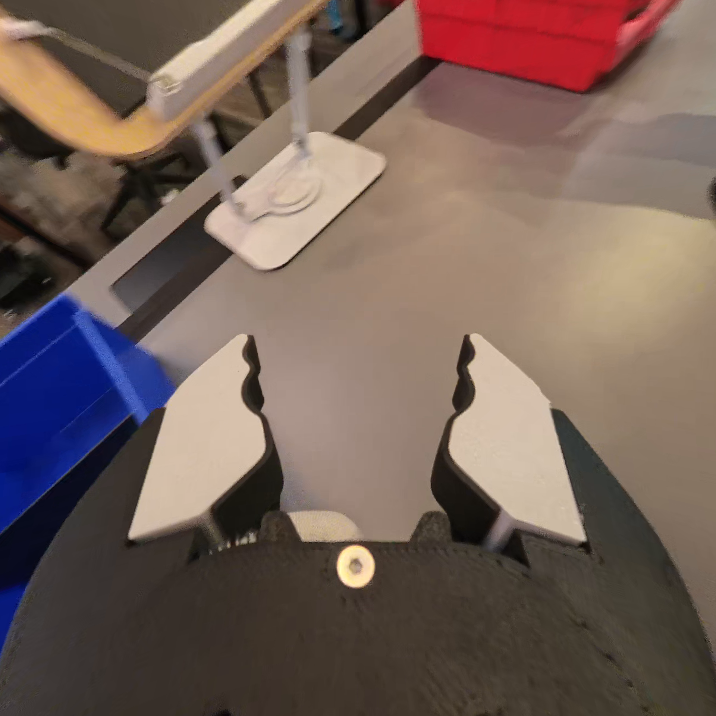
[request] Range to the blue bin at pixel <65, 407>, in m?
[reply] 0.322 m
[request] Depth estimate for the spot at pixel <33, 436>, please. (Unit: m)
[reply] 0.317 m
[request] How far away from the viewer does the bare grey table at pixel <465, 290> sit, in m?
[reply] 0.305 m
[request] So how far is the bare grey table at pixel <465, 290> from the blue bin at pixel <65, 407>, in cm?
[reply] 43.9 cm
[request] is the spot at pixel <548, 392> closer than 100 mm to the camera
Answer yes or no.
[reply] no
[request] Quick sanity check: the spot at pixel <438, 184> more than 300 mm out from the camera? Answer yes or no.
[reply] yes
